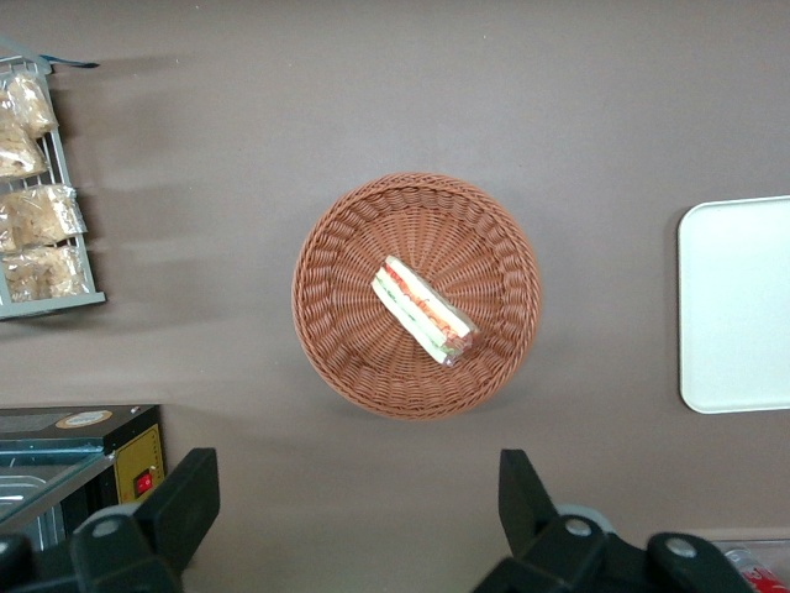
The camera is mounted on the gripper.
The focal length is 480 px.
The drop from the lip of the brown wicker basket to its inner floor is 5 centimetres.
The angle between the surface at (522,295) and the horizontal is 59 deg.
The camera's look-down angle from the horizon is 83 deg.
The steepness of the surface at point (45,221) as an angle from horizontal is 16 deg.
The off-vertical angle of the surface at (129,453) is 1 deg.
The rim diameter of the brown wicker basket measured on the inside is 28 centimetres.
